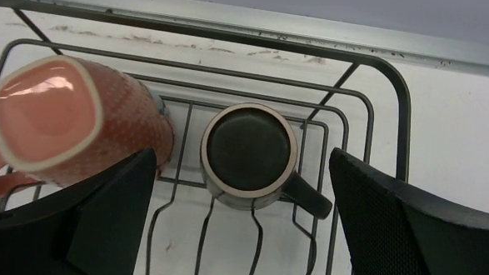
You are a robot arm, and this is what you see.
If a sheet slid horizontally across the camera's lens and covered the pink mug @ (67, 117) before the black mug @ (248, 152), which side did it come in from, right or left?
left
Approaching the black mug @ (248, 152) to sweep it over to the pink mug @ (67, 117): come at it from the left or right, in camera terms?
right
